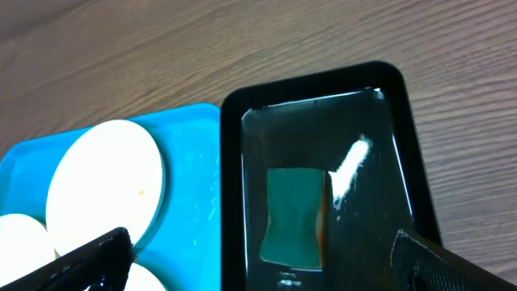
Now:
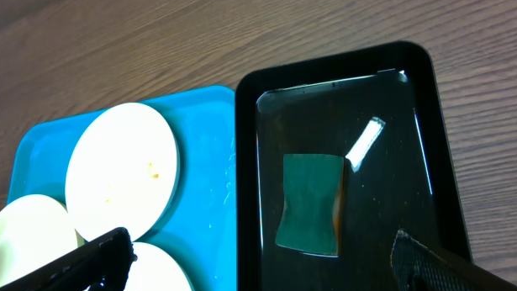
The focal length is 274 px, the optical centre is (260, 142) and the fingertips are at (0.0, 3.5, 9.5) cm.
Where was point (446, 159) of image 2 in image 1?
[421, 171]
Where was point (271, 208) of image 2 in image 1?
[255, 223]
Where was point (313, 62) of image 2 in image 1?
[295, 81]
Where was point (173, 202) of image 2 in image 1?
[157, 219]
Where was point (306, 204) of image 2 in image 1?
[290, 218]
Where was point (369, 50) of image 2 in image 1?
[347, 69]
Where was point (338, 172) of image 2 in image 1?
[320, 186]
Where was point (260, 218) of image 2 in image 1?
[244, 233]
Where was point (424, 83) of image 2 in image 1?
[398, 101]
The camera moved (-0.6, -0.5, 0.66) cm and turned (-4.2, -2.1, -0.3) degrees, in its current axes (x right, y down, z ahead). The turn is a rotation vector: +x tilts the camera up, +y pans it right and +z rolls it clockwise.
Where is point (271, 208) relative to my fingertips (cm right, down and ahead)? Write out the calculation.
Match in image 1: (255, 223)
Lens distortion: small
Corrected for the turn = (255, 223) rotated by (4.2, 2.1, 0.3) degrees = (265, 202)
Shift in x = 265 - 271 = -6 px, too small to triangulate
Estimated depth ≈ 29.1 cm
Right of the camera = (x - centre x) * depth / focal length = (271 - 260) * 29.1 / 274 = 1.2 cm
Down from the camera = (y - centre y) * depth / focal length = (208 - 142) * 29.1 / 274 = 7.0 cm
From the fingertips = (right, down, depth) - fingertips = (1.2, 7.0, 29.1) - (0.0, 3.5, 9.5) = (1.2, 3.5, 19.6) cm
Is that point where the fingertips would close? no
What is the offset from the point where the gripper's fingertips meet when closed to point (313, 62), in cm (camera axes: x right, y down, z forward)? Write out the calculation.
Match in image 1: (295, 81)
Lens distortion: small
Corrected for the turn = (295, 81) rotated by (4.2, 2.1, 0.3) degrees = (306, 59)
Shift in x = 306 - 313 = -7 px, too small to triangulate
Estimated depth ≈ 27.5 cm
Right of the camera = (x - centre x) * depth / focal length = (313 - 260) * 27.5 / 274 = 5.3 cm
Down from the camera = (y - centre y) * depth / focal length = (62 - 142) * 27.5 / 274 = -8.0 cm
From the fingertips = (right, down, depth) - fingertips = (5.3, -8.0, 27.5) - (0.0, 3.5, 9.5) = (5.3, -11.5, 18.0) cm
Is that point where the fingertips would close? no
